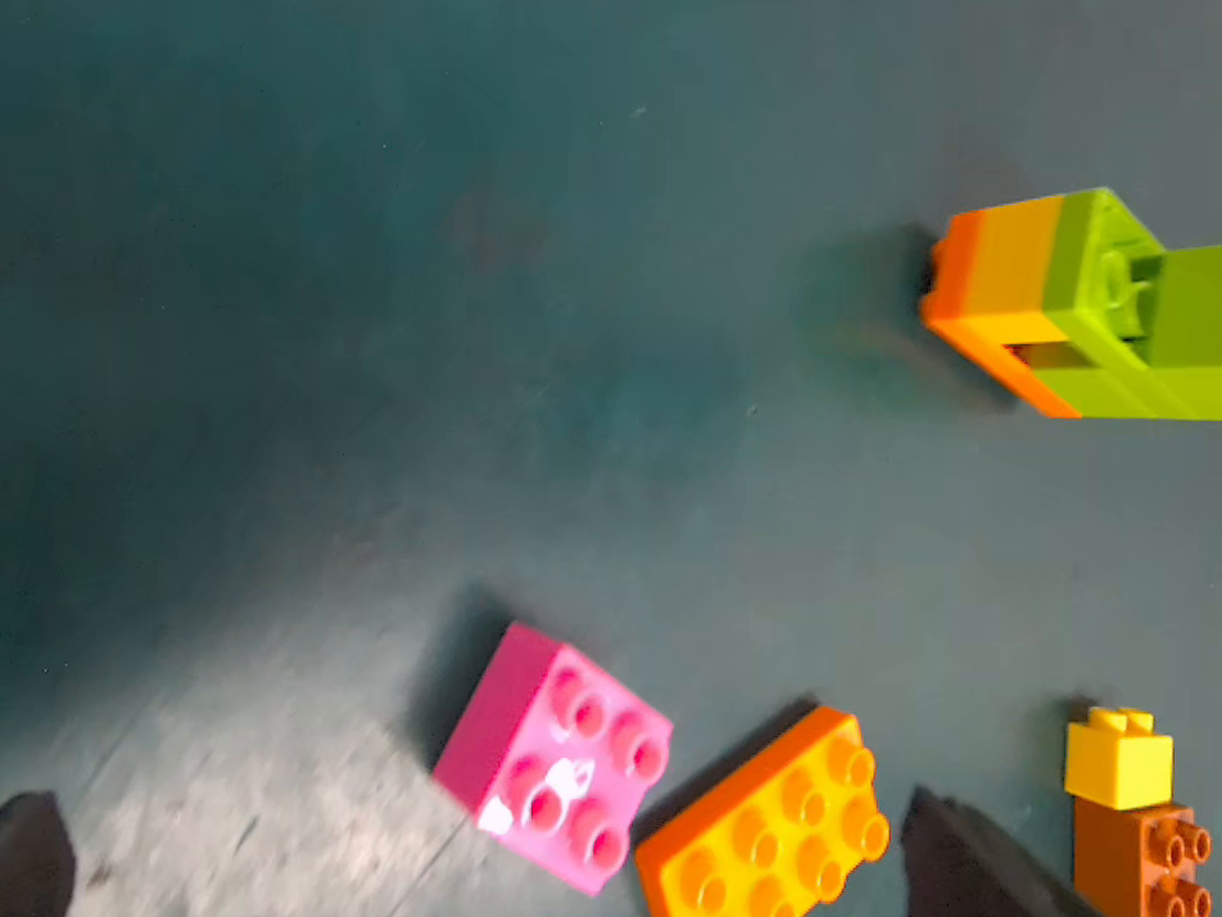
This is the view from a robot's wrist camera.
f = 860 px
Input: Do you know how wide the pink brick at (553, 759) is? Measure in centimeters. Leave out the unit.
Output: 3.6
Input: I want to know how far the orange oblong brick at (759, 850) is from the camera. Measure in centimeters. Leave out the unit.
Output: 18.3
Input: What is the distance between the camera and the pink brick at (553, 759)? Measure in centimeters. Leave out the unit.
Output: 15.2
